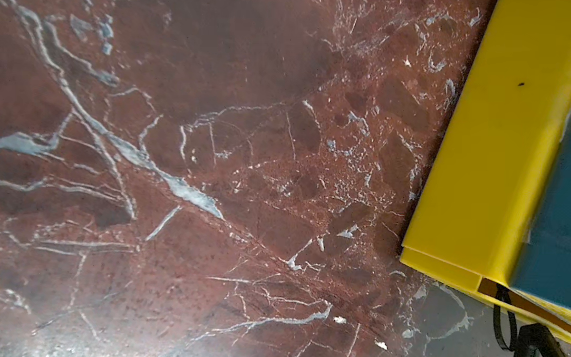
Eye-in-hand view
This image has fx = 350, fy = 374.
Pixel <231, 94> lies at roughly one hundred eighty-four millimetres from the camera.
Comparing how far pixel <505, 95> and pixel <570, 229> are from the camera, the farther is pixel <505, 95>.
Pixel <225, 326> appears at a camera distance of one hundred ninety-five millimetres.
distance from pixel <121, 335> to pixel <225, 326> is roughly fifty-four millimetres
